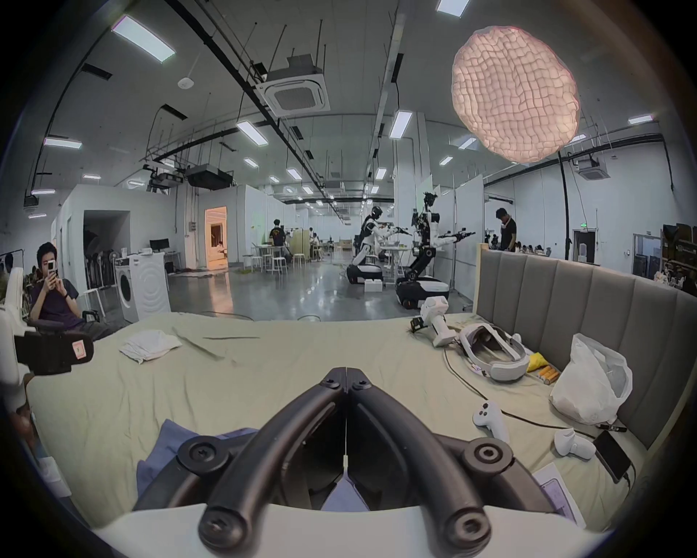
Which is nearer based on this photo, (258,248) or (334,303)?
(334,303)

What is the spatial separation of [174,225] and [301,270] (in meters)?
5.029

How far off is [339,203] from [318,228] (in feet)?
3.753

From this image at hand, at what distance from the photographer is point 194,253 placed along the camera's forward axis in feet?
19.607

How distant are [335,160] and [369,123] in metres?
1.988

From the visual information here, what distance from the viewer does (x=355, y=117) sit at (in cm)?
491.2

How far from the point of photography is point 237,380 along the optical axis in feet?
1.639

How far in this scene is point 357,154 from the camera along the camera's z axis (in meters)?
6.555

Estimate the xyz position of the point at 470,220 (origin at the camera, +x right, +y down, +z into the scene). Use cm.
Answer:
(173.1, -83.8, 252.7)

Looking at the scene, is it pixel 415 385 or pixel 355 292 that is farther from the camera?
pixel 355 292

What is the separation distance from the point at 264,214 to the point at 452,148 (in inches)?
275.18

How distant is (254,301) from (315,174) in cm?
572.2

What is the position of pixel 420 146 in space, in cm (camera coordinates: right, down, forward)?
(214.0, -394.5, 509.6)

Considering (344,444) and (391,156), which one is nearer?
(344,444)

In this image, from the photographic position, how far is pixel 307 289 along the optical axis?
3.691 metres

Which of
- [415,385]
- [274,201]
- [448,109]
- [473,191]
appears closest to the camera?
[415,385]

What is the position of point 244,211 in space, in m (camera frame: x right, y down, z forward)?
(-3.547, -2.297, 6.183)

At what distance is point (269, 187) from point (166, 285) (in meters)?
5.942

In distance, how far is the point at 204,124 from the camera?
10.826 ft

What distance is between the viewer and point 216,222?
20.707 feet

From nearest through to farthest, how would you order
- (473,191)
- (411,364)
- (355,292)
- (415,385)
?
1. (415,385)
2. (411,364)
3. (473,191)
4. (355,292)

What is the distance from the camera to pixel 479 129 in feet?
2.874

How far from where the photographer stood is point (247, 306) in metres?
2.734
